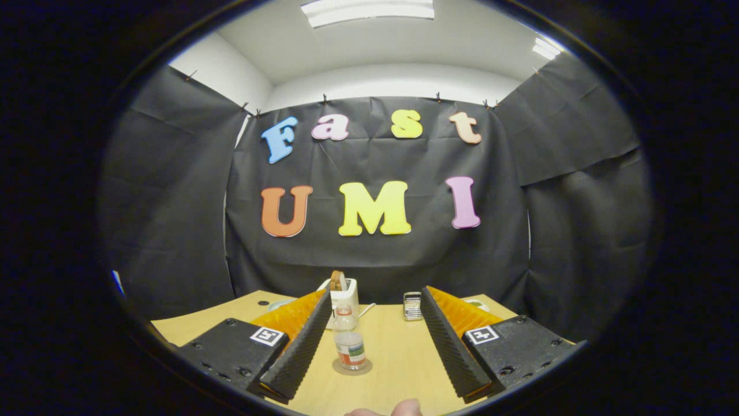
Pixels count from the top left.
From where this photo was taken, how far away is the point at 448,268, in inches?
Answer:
Roughly 32.3 inches from the viewpoint.
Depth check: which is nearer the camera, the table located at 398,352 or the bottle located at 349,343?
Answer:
Closer: the bottle
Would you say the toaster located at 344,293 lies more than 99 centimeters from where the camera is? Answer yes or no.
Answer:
No.
